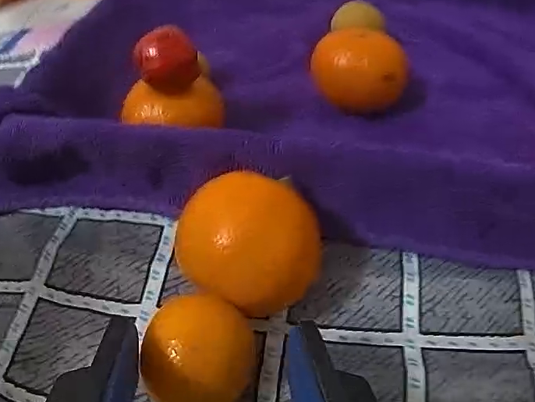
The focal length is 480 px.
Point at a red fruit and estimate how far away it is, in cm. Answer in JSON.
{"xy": [164, 58], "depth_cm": 16.0}
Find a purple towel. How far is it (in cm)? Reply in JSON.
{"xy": [451, 174], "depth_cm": 13.0}
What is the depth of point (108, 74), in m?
0.227
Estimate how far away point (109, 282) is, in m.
0.160
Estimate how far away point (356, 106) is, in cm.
19.0
